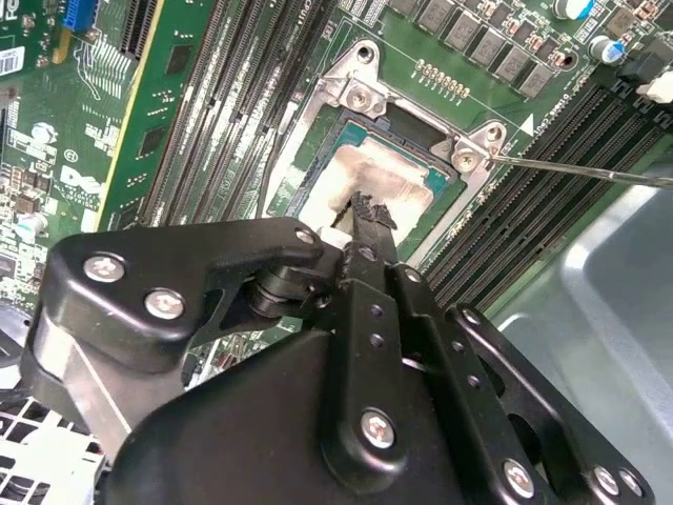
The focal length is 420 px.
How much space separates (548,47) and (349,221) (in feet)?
0.290

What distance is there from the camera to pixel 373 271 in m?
0.117

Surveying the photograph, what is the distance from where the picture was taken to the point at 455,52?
13.9 centimetres

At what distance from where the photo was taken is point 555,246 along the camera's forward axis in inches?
7.17

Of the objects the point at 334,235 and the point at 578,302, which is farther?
the point at 578,302

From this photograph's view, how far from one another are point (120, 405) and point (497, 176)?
0.151m

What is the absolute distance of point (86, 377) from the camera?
0.064m

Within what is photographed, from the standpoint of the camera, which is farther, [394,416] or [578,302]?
[578,302]

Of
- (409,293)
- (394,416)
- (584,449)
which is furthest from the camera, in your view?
(409,293)

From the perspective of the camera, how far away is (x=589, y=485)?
0.260 feet

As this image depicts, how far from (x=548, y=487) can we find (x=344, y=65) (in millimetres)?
129

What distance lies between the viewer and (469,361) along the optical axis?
92 millimetres

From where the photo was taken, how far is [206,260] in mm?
85

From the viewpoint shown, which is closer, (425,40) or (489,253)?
(425,40)

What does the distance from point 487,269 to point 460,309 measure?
74mm

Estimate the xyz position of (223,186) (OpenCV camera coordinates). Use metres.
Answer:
(-0.044, -0.026, 0.167)

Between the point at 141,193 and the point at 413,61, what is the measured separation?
0.110 metres

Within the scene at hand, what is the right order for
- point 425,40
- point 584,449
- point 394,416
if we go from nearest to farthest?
1. point 394,416
2. point 584,449
3. point 425,40

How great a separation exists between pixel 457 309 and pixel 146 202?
0.126 m

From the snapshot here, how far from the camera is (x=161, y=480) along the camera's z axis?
0.158ft

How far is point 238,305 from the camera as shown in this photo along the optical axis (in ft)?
0.353

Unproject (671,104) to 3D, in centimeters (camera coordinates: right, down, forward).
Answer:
(11.0, -4.8, 13.5)

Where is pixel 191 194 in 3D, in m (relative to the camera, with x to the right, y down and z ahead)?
(-0.058, -0.023, 0.169)
